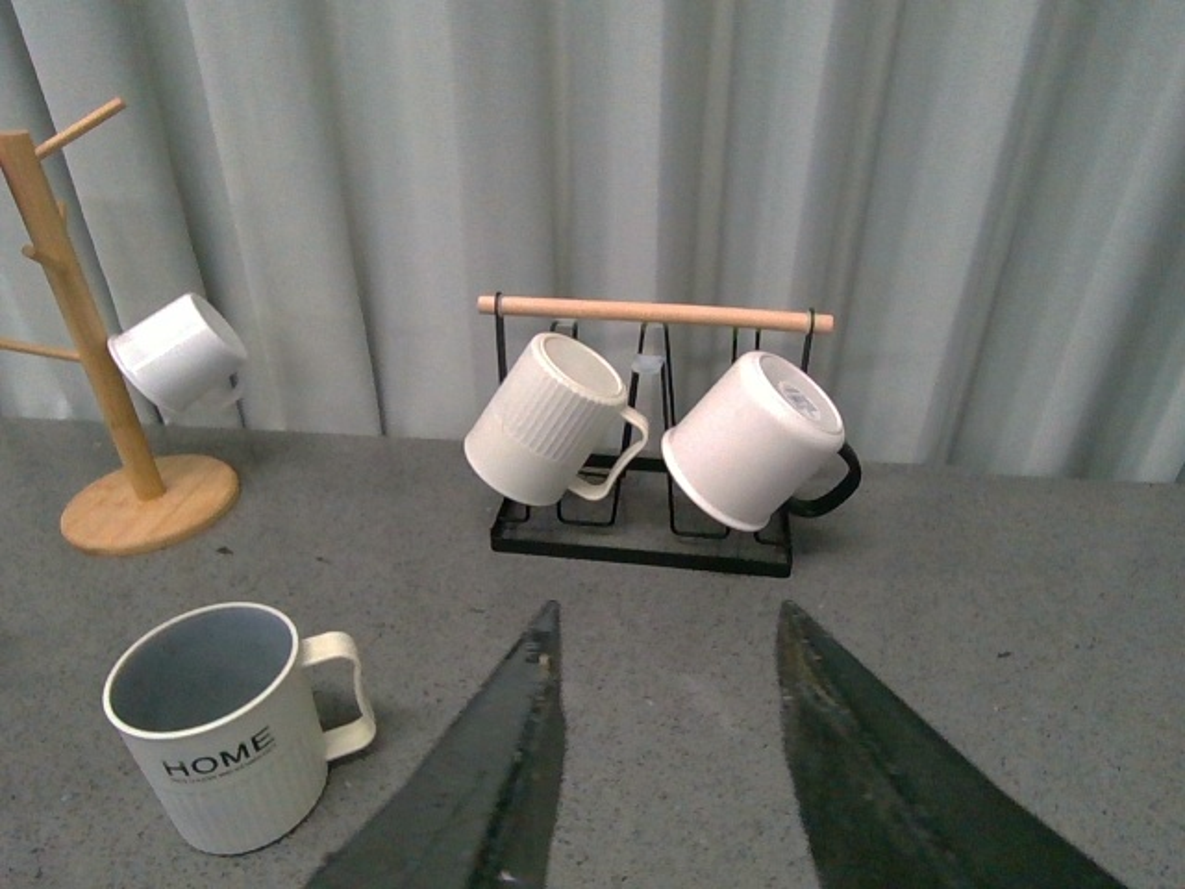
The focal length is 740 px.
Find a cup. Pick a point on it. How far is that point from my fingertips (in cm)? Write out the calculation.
Where the fingertips would meet: pixel (651, 619), depth ≈ 10.0 cm
Cup: pixel (217, 725), depth ≈ 30.6 cm
Forward = object depth − fingertip depth = 30.6 − 10.0 = 20.6 cm
Right of the fingertips ≈ -16.5 cm
Down from the fingertips ≈ 9.1 cm
Distance = √(forward² + right² + down²) = √(20.6² + (-16.5)² + 9.1²) = 27.9 cm
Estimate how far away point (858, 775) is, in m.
0.07
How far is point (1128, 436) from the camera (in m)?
0.66
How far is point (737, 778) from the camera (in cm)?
39.6
